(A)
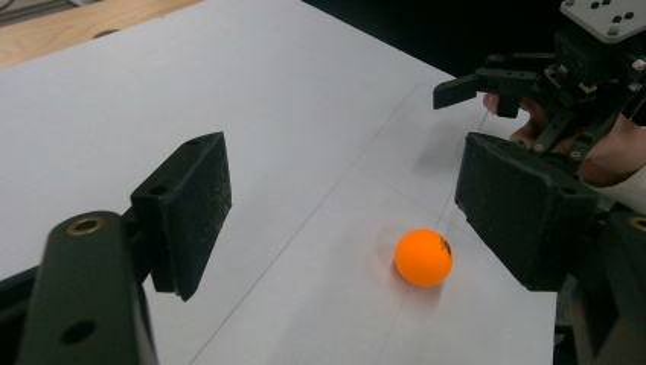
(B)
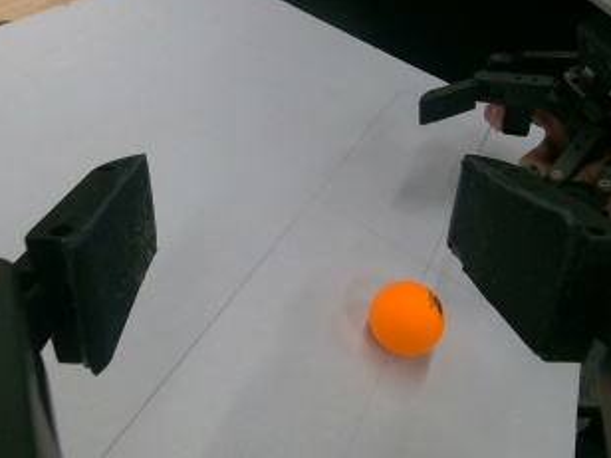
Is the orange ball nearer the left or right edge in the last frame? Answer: right
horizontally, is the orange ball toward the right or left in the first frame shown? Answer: right
